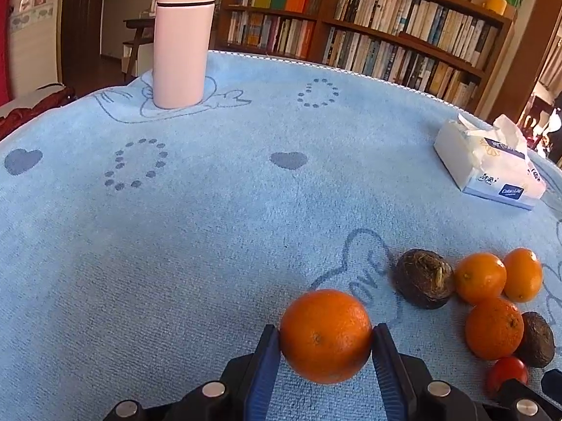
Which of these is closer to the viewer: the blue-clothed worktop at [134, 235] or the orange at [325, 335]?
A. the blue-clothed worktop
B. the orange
B
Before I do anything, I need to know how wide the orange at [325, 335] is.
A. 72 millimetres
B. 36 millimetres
B
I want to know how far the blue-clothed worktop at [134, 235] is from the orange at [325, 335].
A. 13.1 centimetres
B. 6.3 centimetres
A
